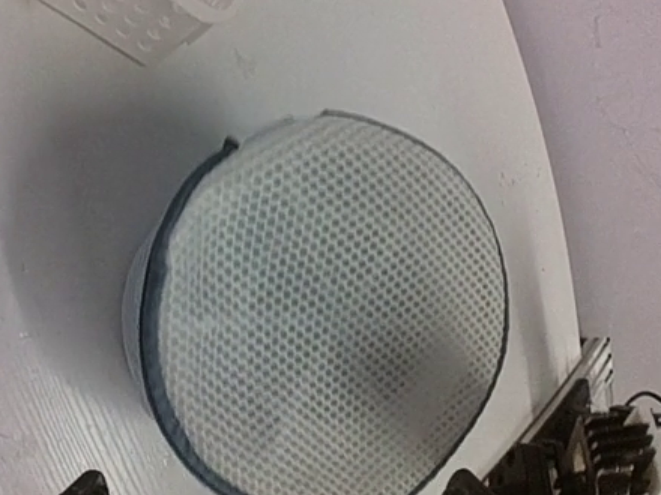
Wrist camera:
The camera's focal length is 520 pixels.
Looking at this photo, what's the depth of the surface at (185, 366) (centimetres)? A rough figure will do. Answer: about 16 centimetres
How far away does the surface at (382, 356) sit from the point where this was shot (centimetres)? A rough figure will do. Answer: about 20 centimetres
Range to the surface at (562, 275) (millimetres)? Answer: about 663 millimetres
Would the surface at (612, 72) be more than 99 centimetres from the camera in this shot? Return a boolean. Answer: false
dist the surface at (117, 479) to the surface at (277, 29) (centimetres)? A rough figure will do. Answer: about 32 centimetres
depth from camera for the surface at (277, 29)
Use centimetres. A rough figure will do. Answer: about 36 centimetres
